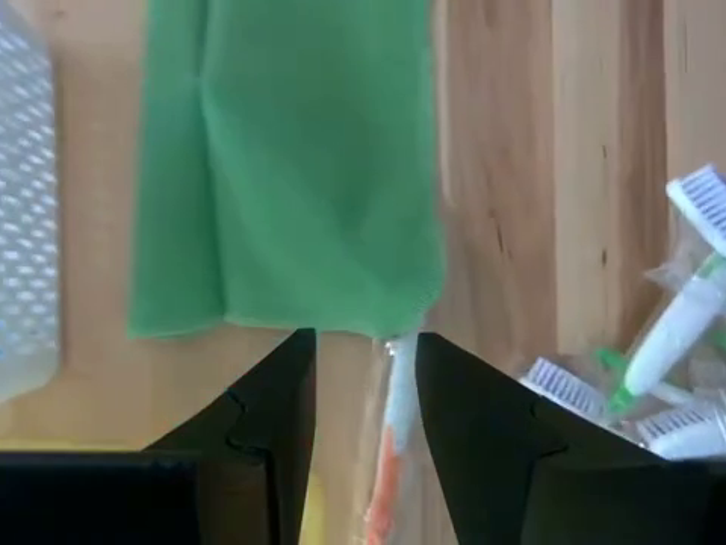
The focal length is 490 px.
what's the real distance the orange-handled toothbrush located at (390, 454) to the point at (569, 279)

Looks like 10.4 cm.

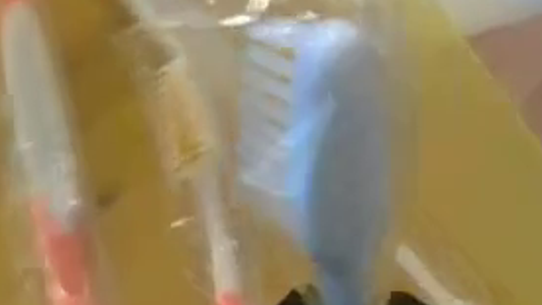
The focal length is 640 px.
what's the real distance the point at (138, 223) to the point at (417, 170)

Looks like 9.4 cm.

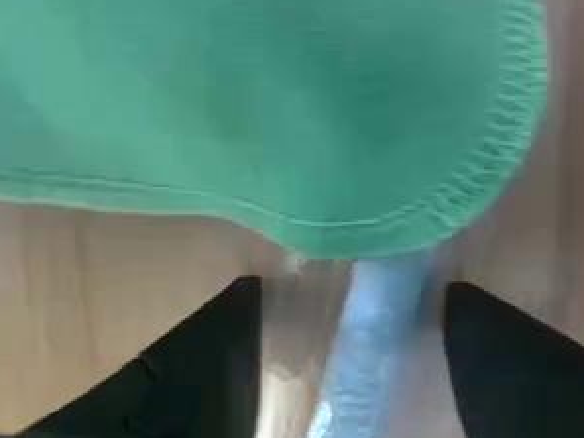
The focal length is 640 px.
what's the real distance the wrapped brush located at (358, 366) to the point at (58, 350)

Looks like 5.1 cm.

